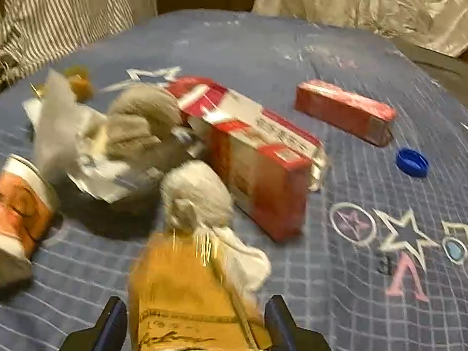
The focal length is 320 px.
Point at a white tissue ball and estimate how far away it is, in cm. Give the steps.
Location: (194, 194)
Opposite edges: (161, 199), (228, 191)
Apparent span = √((228 − 161)² + (199 − 191)²) = 67 px
Actual span ≈ 4.4 cm
Depth = focal length × actual span ÷ apparent span = 320 × 4.4 ÷ 67 = 21.0 cm
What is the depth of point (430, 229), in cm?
21.3
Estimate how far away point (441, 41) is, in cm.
92.6
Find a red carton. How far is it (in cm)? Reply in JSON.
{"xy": [367, 119], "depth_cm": 31.2}
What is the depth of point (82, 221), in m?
0.23
